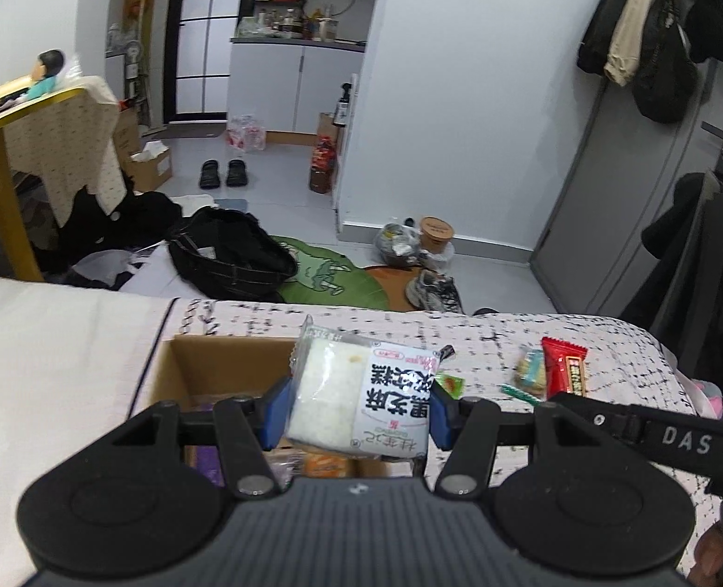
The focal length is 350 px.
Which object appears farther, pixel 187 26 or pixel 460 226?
pixel 187 26

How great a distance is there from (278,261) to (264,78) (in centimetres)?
162.9

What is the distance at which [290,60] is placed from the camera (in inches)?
73.05

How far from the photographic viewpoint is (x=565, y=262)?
129.6 centimetres

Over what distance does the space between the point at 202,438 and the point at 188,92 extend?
3140mm

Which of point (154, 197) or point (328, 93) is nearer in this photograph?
point (154, 197)

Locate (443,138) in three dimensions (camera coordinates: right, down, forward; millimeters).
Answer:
(306, -583, 1183)

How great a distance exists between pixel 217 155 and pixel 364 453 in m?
2.234

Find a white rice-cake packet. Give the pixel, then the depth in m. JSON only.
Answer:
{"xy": [357, 400], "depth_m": 0.125}

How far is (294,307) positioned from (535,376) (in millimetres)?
296

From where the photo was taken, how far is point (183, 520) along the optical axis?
0.143ft

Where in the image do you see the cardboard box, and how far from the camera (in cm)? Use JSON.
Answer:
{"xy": [194, 363], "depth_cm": 24.8}

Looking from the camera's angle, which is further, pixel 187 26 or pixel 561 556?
pixel 187 26

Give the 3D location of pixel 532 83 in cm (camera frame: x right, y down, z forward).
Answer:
(64.0, -79.0, 100.9)

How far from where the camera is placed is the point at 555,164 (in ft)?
4.031

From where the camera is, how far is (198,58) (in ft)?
6.904

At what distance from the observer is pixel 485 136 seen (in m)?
1.172

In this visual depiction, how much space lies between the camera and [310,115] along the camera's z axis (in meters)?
2.132

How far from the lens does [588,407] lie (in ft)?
0.366
